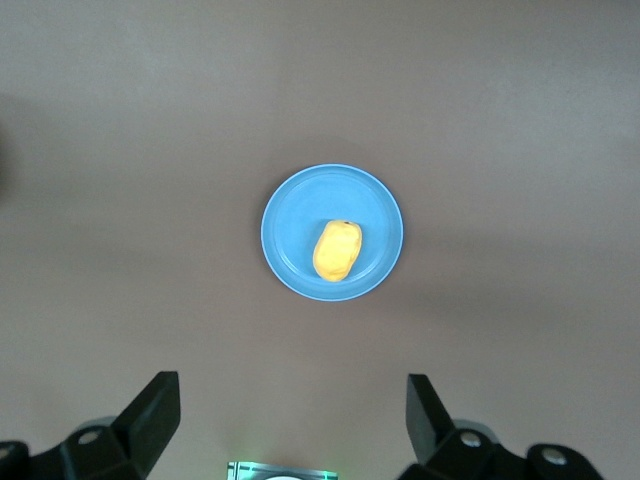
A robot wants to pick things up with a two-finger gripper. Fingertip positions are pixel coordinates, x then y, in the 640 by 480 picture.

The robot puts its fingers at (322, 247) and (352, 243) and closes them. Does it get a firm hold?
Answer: No

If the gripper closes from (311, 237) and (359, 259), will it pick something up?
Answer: Yes

